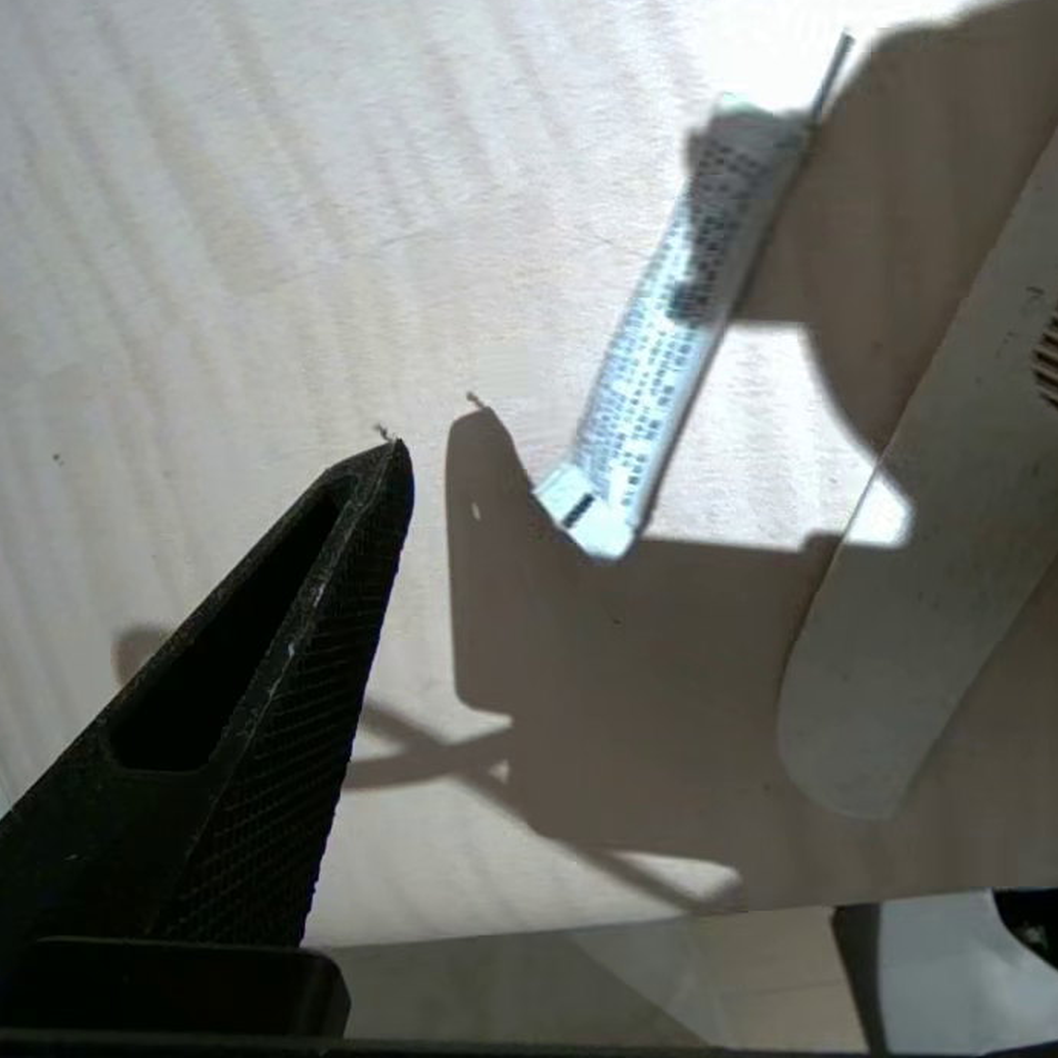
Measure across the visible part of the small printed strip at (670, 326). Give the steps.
Real size ≈ 6.2 cm
Endpoints: (574, 540), (768, 111)
Size in the image = √((768 - 574)² + (540 - 111)²) = 471 px
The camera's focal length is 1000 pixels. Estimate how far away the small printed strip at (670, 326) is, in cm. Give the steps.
Depth = focal length × real size / size in the image = 1000 × 6.2 / 471 = 13.2 cm
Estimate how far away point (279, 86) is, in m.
0.13
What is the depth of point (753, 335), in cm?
12.5
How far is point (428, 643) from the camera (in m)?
0.16
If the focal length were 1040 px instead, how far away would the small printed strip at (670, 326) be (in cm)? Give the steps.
Depth = focal length × real size / size in the image = 1040 × 6.2 / 471 = 13.7 cm
